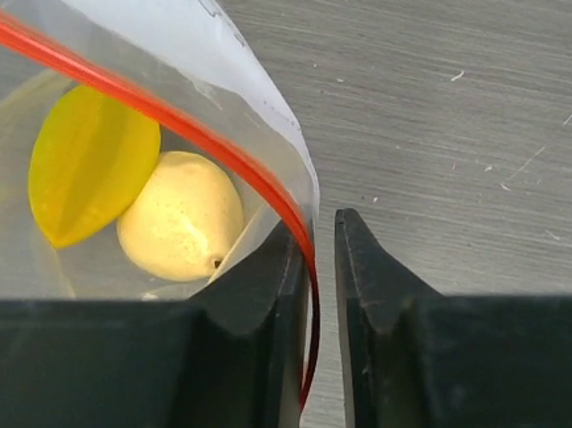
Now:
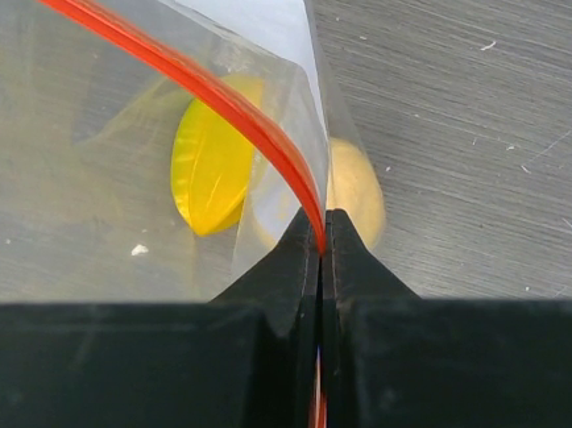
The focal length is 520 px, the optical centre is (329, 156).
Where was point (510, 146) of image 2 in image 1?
[488, 167]
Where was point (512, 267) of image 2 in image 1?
[502, 282]
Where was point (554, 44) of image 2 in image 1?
[518, 68]
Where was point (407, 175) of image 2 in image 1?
[394, 204]
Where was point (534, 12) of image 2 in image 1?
[496, 41]
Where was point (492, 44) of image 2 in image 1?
[461, 74]
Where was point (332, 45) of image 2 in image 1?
[312, 90]
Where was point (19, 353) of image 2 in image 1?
on the gripper
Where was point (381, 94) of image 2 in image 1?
[362, 130]
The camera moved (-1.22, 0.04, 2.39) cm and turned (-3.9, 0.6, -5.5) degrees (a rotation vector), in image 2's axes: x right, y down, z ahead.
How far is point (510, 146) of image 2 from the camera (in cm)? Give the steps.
In image 1: (488, 167)
Lens distortion: small
Without the rotation = (488, 167) rotated by (3.9, -0.6, 5.5) degrees = (482, 147)
Parallax in x = 482 - 510 = -28 px
Pixels from centre = 482 - 329 = 153 px
Depth = (focal length · move right - pixels from centre · move ahead) / parallax = (520 · (-1.22) - 153 · 2.39) / (-28) = (-634.4 - 365.67) / (-28) = -1000.07 / (-28) = 35.7 cm
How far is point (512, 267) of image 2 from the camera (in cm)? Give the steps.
In image 1: (502, 282)
Lens distortion: small
Without the rotation = (502, 282) rotated by (3.9, -0.6, 5.5) degrees = (483, 260)
Parallax in x = 483 - 512 = -29 px
Pixels from centre = 483 - 329 = 154 px
Depth = (focal length · move right - pixels from centre · move ahead) / parallax = (520 · (-1.22) - 154 · 2.39) / (-29) = (-634.4 - 368.06) / (-29) = -1002.46 / (-29) = 34.6 cm
